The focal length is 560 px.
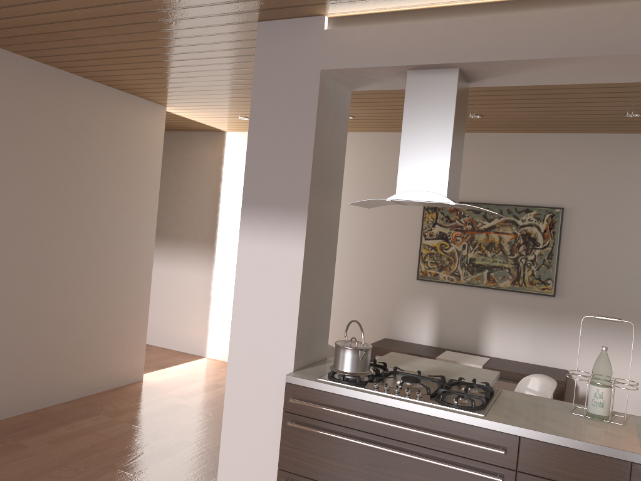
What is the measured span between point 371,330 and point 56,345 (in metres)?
2.94

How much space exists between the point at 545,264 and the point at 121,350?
3979mm

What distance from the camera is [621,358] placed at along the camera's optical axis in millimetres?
4756

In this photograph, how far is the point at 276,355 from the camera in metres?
2.85

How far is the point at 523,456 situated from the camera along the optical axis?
2.25 m

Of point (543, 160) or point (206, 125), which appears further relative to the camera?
point (206, 125)

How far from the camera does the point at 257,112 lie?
2936 millimetres

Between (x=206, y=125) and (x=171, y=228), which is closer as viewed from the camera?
(x=206, y=125)

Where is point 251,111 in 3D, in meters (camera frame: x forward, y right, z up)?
(2.95, -0.37, 0.69)

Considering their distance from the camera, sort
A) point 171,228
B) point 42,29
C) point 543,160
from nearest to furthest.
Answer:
point 42,29 < point 543,160 < point 171,228

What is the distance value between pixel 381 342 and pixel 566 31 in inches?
143

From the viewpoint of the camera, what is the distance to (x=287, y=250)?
2840 millimetres

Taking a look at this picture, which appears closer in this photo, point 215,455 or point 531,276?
point 215,455

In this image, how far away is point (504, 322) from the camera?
5.17 meters

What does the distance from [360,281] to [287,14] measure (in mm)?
3433

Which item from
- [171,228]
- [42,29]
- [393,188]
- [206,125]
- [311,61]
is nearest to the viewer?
[311,61]

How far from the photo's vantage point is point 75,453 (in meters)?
3.71

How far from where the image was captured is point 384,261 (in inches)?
224

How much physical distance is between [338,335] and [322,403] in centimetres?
327

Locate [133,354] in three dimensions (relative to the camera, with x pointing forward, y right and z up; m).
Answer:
(5.34, -1.80, -1.10)

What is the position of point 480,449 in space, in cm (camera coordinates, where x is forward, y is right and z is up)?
(233, 67, -87)

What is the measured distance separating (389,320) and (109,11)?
3.84 metres

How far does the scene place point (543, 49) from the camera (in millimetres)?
2330
